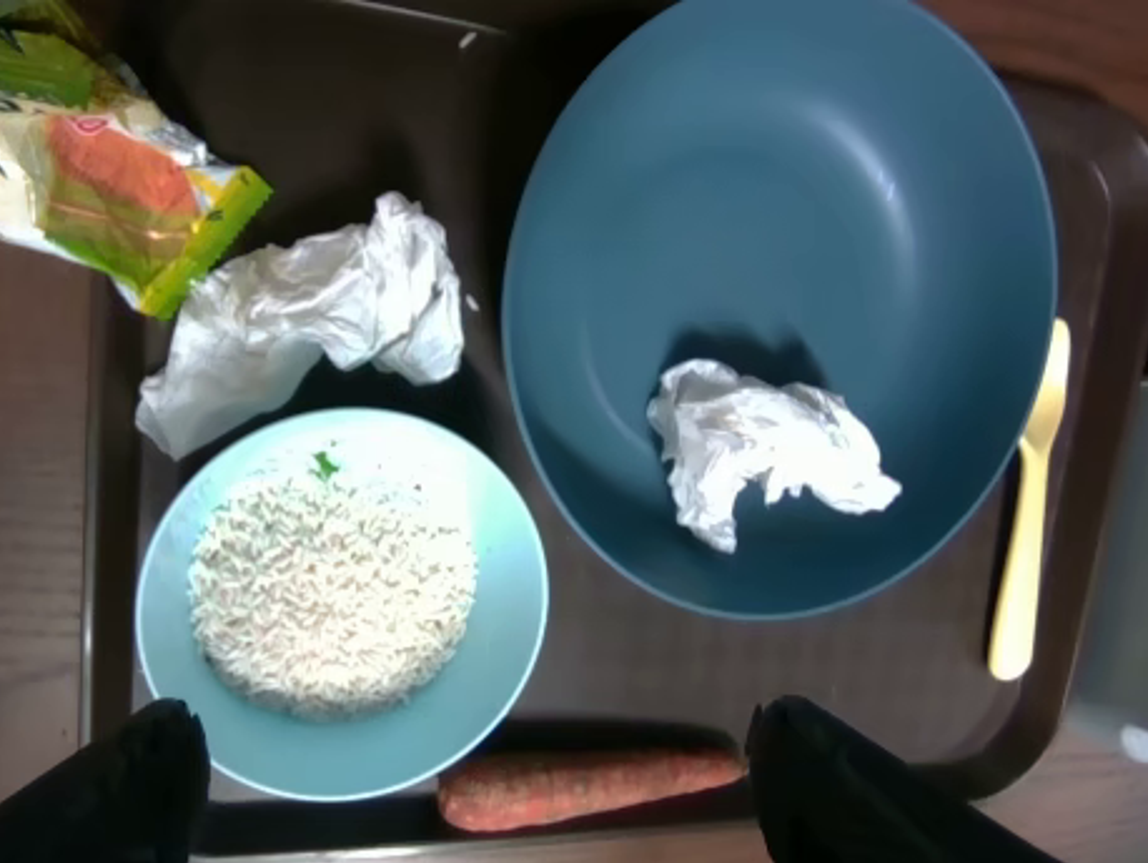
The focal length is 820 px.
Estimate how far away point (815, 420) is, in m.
0.275
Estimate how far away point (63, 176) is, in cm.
20.8
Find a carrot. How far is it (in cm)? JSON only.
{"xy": [507, 791], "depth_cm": 28.6}
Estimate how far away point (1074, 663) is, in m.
0.359
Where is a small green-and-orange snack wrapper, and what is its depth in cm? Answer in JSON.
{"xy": [56, 164], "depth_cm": 20.4}
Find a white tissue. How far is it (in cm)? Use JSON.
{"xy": [748, 430], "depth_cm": 27.6}
